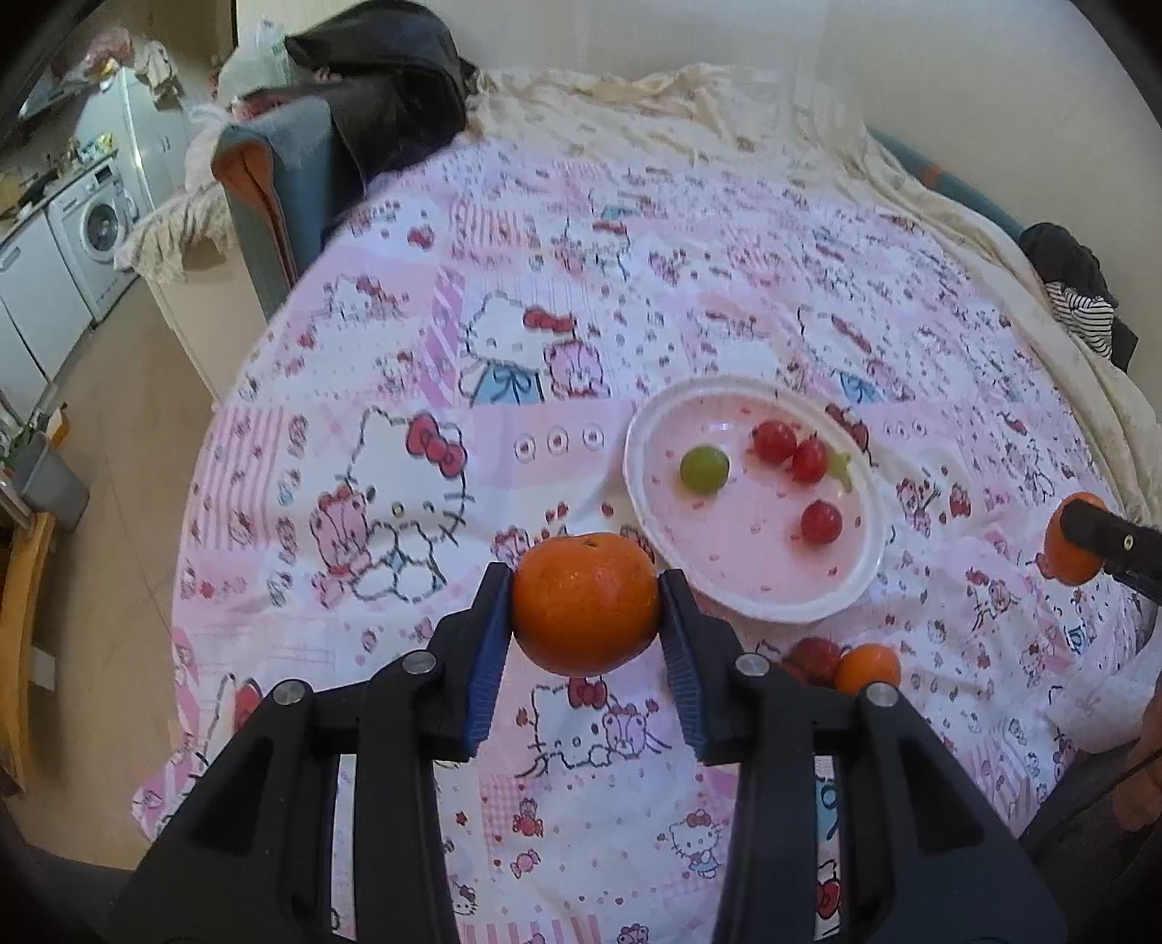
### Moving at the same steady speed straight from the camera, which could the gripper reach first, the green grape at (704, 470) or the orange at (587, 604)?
the orange

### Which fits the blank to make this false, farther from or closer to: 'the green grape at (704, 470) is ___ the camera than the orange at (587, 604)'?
closer to

